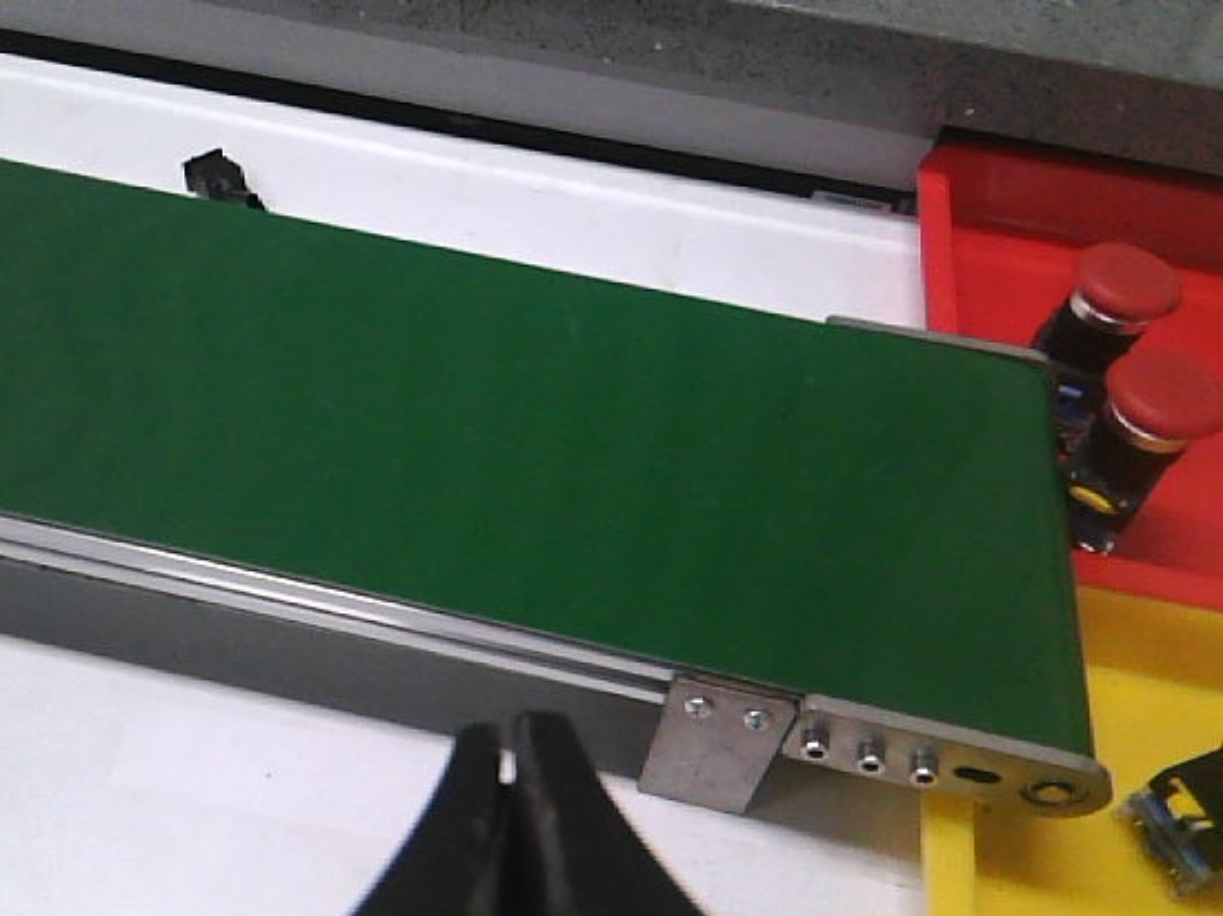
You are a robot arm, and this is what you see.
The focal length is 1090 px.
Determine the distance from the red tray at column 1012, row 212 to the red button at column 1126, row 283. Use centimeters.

roughly 14.1cm

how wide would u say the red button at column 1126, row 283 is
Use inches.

roughly 1.3in

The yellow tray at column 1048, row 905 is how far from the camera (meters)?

roughly 0.325m

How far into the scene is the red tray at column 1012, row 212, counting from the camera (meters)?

roughly 0.517m

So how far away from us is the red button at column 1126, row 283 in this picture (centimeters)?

roughly 39.0cm

